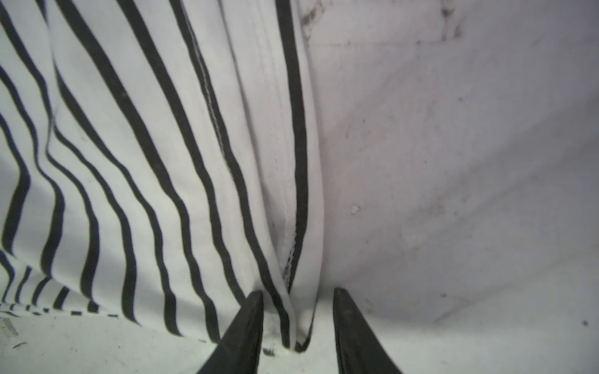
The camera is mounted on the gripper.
Q: Next: the spot at pixel (x=183, y=341) or the spot at pixel (x=242, y=326), which is closer to the camera?
A: Closer: the spot at pixel (x=242, y=326)
Q: How much distance lies between the spot at pixel (x=90, y=144) and the spot at pixel (x=183, y=341), point to point? No need to be exact.
A: About 11 centimeters.
Q: what is distance of the spot at pixel (x=240, y=227) to the camera
No need to be exact.
A: 9 centimeters.
